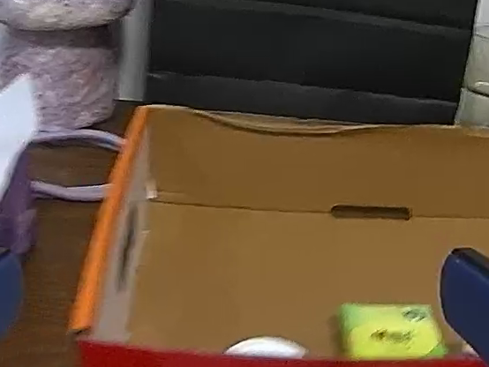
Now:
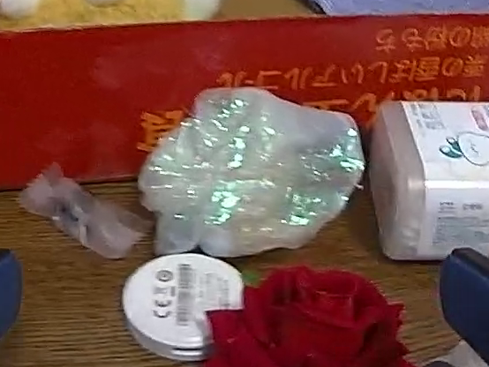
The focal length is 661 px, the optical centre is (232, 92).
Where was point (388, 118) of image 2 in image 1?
out of view
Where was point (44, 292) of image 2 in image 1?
out of view
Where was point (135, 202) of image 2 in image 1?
out of view
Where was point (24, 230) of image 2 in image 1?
out of view
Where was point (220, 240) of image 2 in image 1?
out of view
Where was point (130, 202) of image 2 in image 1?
out of view
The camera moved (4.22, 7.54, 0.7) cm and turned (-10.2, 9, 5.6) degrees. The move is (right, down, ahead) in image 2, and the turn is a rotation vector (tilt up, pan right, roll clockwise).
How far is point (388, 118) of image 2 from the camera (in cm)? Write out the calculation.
In image 1: out of view, so can't triangulate
Depth by eye ≈ 24.4 cm
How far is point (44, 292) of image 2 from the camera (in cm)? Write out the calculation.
In image 1: out of view, so can't triangulate
Depth by eye ≈ 20.9 cm
